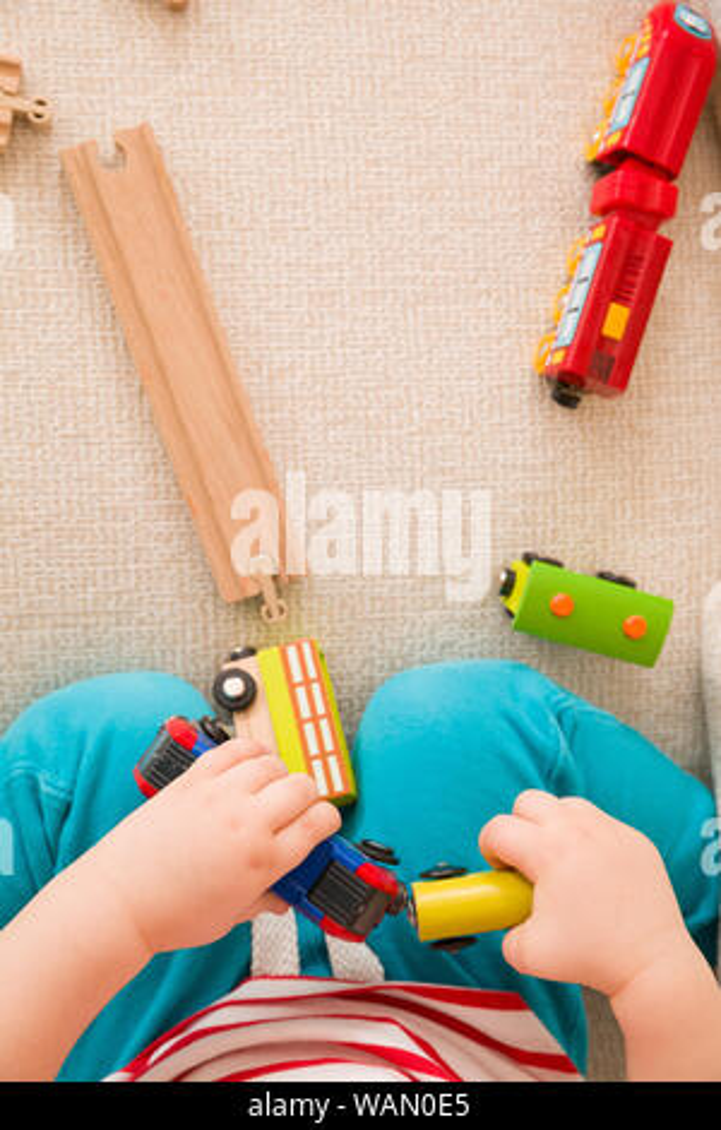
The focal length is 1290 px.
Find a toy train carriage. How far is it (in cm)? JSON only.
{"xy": [318, 876], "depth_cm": 46.7}
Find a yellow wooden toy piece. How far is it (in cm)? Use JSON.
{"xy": [292, 712], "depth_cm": 55.5}
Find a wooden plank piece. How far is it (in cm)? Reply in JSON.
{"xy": [179, 342], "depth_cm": 56.4}
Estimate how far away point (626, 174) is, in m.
0.57
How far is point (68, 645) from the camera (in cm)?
57.8
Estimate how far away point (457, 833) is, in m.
0.52
